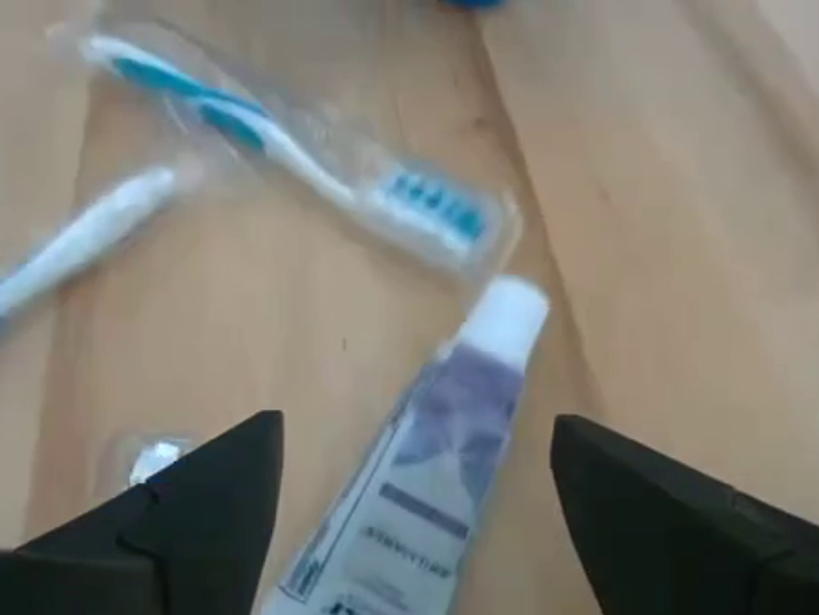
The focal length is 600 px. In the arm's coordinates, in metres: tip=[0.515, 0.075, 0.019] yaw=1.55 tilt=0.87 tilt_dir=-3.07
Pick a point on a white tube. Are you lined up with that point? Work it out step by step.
White tube: at (415, 495)
Spot straight below the gripper: (432, 455)
Gap right in the picture: about -0.004 m
Gap up in the picture: about -0.007 m
Picture right, in the arm's axes = (cos(yaw), sin(yaw)) = (cos(1.55), sin(1.55)) = (0.021, 1.000)
Picture up, in the arm's axes = (-sin(yaw), cos(yaw)) = (-1.000, 0.021)
Move = gap right * picture right + gap up * picture up = -0.004 * (0.021, 1.000) + (-0.007) * (-1.000, 0.021) = (0.007, -0.004) m
New position = tip + move = (0.515, 0.075) + (0.007, -0.004) = (0.522, 0.071) m
Distance to move = sqrt(0.007^2 + (-0.004)^2) = 0.008 m
Lined up (within 0.02 m)? 0.008 < 0.02, so yes
